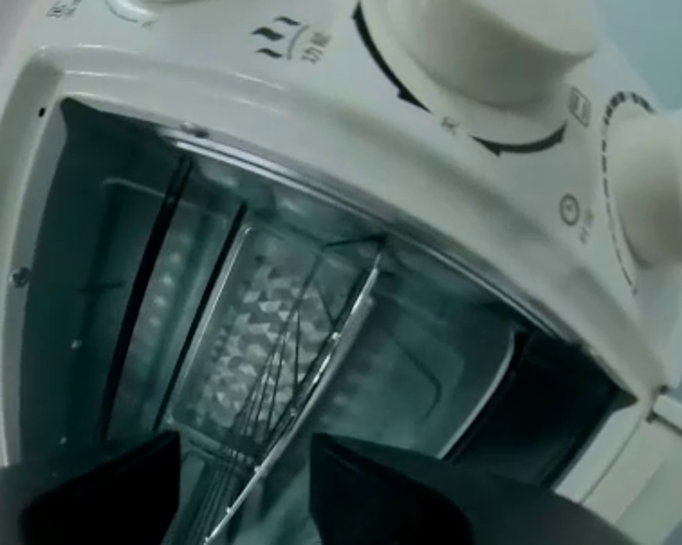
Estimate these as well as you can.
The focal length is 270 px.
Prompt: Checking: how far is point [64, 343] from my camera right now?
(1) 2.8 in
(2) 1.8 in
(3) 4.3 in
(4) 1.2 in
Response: (1) 2.8 in

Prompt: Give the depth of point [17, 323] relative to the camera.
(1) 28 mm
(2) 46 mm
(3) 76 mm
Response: (2) 46 mm

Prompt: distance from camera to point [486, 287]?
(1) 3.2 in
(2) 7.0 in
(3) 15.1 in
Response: (1) 3.2 in

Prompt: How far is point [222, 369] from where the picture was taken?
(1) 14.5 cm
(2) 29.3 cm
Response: (2) 29.3 cm

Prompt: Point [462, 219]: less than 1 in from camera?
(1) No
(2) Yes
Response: (1) No

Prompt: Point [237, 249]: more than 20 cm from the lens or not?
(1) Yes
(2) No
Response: (1) Yes

